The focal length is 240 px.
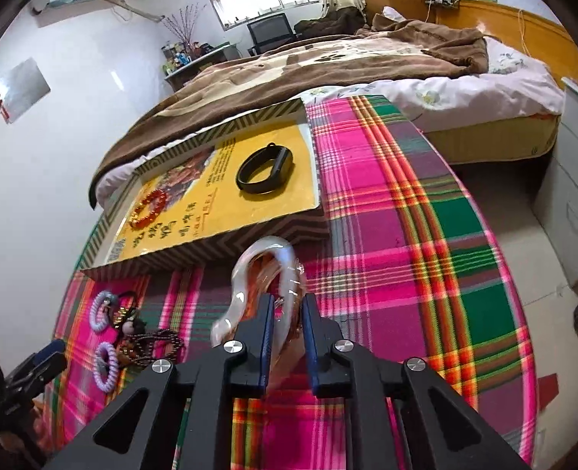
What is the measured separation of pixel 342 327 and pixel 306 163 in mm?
170

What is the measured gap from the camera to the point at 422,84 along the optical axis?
17.36 inches

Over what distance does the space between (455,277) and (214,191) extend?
25.1 centimetres

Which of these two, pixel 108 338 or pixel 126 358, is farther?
pixel 108 338

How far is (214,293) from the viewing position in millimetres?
178

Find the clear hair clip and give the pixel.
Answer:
[266,268]

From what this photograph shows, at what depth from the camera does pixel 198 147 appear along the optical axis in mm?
347

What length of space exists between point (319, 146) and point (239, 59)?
180.9 cm

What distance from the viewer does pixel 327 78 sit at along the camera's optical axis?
57.0 cm

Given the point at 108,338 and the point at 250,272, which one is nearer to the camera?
the point at 250,272

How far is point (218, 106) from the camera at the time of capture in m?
0.673

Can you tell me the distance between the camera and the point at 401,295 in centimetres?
13.2

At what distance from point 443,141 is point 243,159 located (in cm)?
52.8

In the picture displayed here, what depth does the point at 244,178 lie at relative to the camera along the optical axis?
24.2cm

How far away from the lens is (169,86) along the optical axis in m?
1.928

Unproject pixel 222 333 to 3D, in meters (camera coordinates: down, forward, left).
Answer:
(0.051, 0.111, 0.035)

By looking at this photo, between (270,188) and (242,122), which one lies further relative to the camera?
(242,122)

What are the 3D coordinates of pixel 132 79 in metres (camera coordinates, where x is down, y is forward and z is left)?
(-1.422, 1.417, 1.406)
